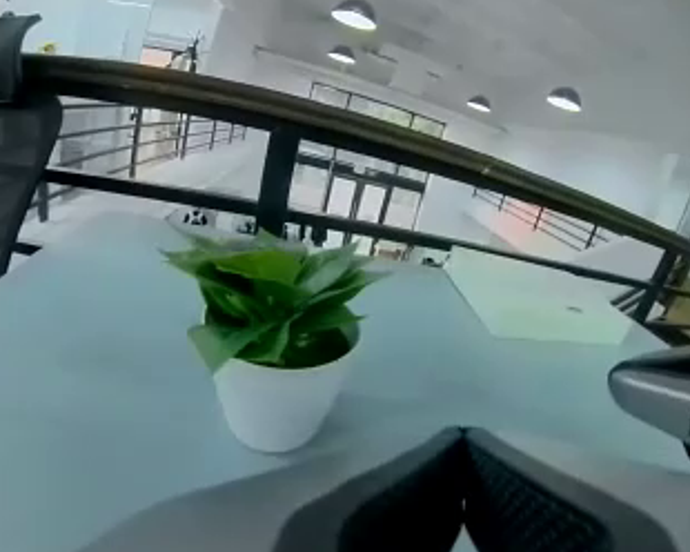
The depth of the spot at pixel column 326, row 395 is 24.2 centimetres.
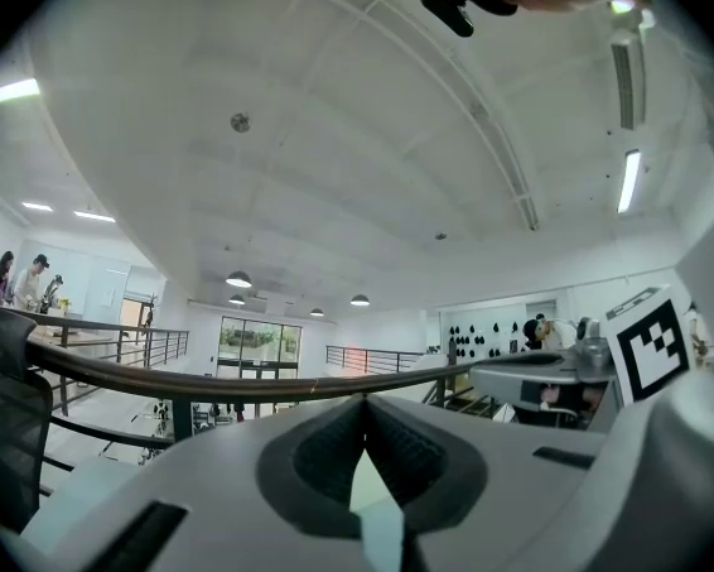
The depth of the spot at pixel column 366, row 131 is 213.1 centimetres.
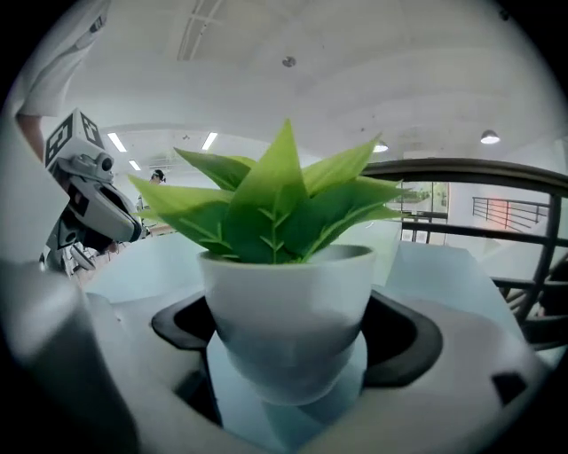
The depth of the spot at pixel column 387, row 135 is 385.4 centimetres.
